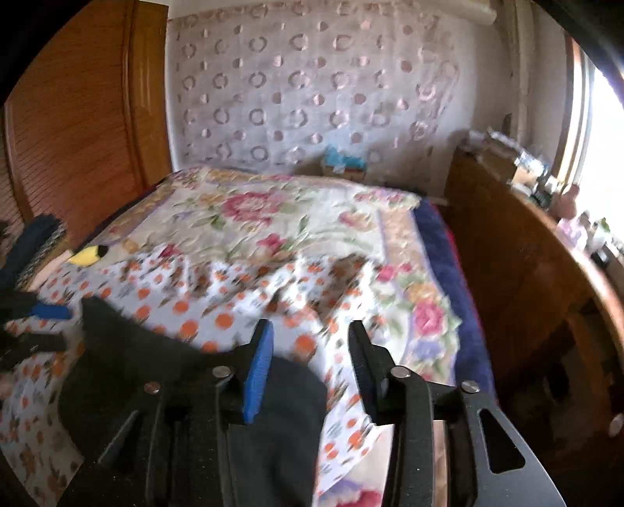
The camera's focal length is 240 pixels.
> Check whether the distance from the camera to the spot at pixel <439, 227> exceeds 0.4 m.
yes
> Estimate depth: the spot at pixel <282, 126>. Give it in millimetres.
1595 mm
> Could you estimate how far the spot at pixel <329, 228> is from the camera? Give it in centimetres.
89.3 cm
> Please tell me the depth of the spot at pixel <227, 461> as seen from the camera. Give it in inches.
1.7 in
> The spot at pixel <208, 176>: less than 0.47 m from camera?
no
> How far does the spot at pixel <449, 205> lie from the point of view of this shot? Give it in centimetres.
158.5 cm
